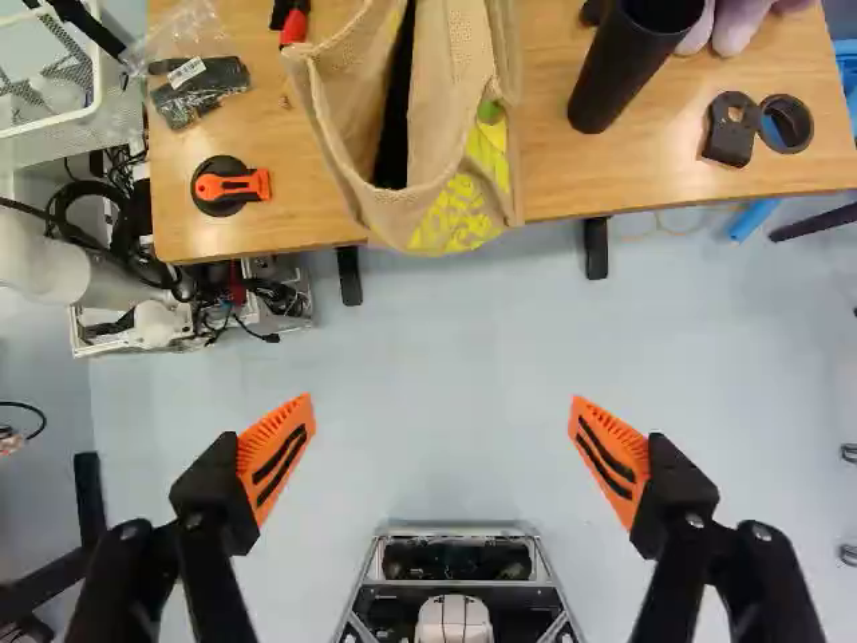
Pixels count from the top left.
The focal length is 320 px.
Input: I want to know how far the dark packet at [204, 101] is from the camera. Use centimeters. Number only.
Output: 45.0
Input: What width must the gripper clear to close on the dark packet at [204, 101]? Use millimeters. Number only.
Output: 83
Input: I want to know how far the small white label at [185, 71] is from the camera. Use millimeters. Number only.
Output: 447
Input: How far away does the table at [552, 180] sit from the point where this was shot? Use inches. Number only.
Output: 17.5
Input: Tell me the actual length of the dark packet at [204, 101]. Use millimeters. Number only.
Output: 145
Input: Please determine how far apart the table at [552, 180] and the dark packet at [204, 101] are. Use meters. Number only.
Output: 0.506
